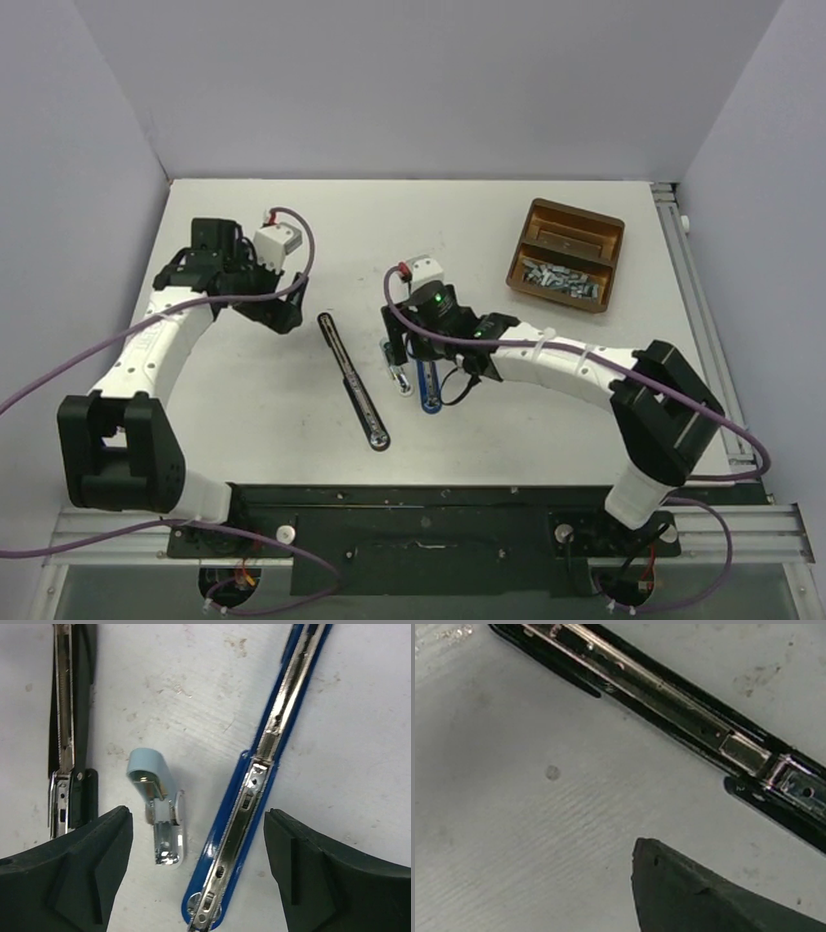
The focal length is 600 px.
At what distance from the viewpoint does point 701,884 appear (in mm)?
112

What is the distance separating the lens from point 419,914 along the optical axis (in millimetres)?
271

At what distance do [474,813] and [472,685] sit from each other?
0.193 ft

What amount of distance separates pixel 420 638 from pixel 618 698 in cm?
8.9

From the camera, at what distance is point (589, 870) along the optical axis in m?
0.289

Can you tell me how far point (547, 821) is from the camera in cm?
27.9

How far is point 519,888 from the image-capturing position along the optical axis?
0.281m

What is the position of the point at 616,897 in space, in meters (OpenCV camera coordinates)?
(-0.003, 0.058, 0.295)

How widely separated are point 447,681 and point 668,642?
10.0 cm

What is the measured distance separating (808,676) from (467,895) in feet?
0.613

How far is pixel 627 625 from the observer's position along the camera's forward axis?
10.70 inches

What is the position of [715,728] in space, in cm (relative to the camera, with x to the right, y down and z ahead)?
(3.7, -2.0, 26.4)

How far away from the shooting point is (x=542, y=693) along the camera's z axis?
0.267m

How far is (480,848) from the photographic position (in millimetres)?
273

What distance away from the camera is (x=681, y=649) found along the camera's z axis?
0.280 m

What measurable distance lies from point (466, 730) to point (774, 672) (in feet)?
0.467

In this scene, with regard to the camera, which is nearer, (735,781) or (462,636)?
(462,636)

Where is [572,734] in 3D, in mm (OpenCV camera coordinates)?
(-23, -20, 274)
